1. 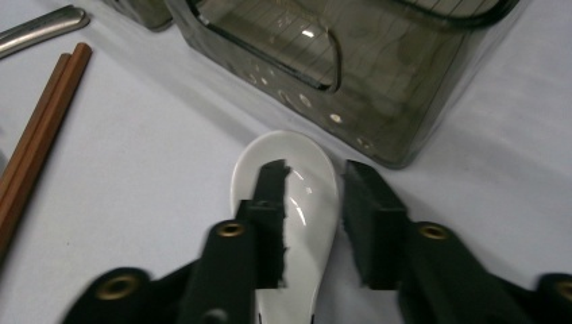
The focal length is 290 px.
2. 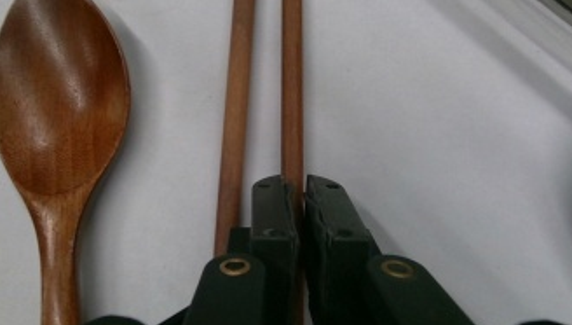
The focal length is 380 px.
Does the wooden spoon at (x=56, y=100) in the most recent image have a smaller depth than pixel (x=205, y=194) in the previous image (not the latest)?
Yes.

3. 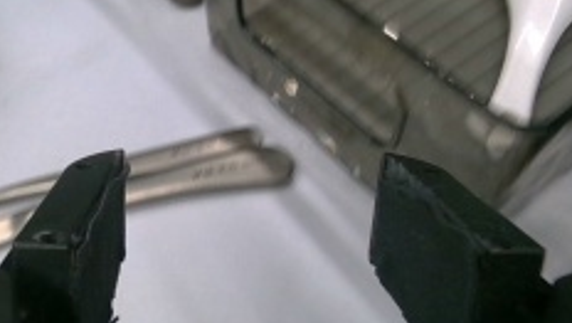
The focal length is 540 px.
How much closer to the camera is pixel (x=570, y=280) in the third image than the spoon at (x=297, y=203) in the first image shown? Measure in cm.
2.0

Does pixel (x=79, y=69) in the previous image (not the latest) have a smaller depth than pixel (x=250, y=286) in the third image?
Yes.

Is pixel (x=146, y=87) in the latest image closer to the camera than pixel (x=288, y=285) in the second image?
No.

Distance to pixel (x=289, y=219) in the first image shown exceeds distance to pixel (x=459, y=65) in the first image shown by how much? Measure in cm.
2.5

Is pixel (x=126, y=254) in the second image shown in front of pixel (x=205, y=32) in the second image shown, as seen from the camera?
Yes.

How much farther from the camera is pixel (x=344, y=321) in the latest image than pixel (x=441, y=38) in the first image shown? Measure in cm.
12.2

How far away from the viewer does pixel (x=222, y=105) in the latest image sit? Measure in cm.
23.9

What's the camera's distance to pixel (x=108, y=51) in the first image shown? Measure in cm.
19.5

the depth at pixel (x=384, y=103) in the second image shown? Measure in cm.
12.6

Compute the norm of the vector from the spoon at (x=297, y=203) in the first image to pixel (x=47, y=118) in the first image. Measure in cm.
16.1

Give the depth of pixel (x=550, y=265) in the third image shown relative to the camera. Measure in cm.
19.9

